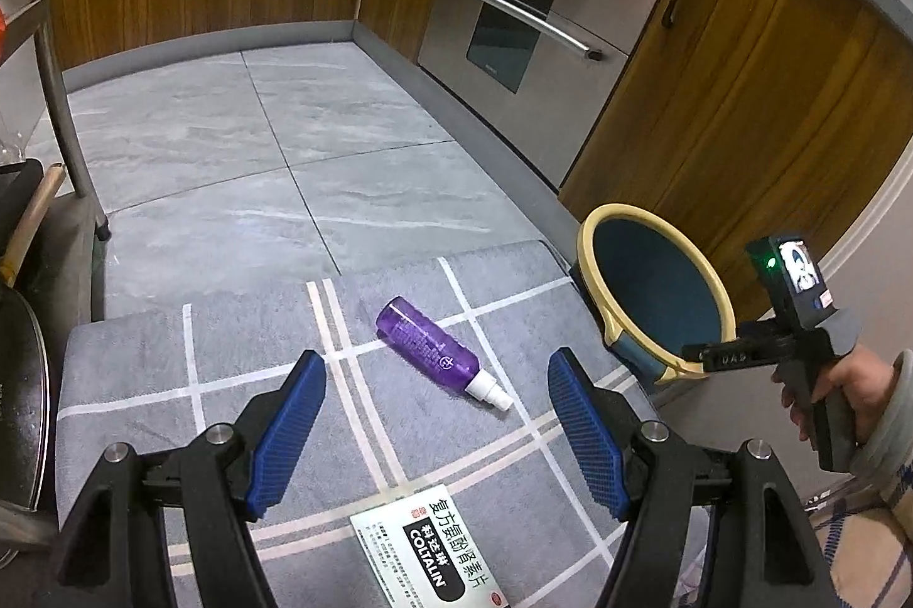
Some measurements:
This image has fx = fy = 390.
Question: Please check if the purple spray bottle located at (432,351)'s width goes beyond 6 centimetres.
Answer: no

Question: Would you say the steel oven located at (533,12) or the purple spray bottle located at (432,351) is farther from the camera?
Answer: steel oven

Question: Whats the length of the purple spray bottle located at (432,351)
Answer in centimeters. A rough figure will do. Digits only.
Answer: 13

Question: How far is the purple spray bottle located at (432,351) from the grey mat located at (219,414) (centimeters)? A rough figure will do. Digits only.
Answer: 17

